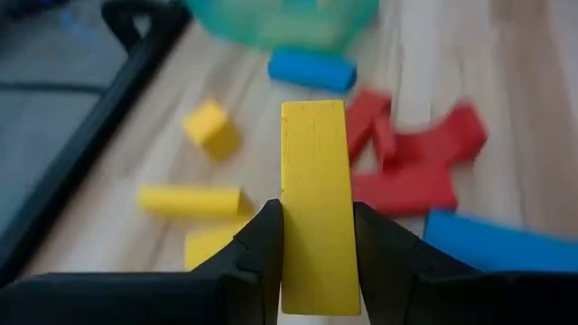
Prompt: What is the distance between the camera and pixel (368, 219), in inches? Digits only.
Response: 3.4

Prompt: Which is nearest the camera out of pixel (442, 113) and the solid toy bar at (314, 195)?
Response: solid toy bar at (314, 195)

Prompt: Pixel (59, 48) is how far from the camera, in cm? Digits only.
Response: 213.7

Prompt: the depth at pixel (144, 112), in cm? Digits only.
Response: 28.1

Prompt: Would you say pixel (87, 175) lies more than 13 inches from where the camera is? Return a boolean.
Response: false

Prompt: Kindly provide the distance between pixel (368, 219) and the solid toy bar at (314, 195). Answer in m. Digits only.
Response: 0.021

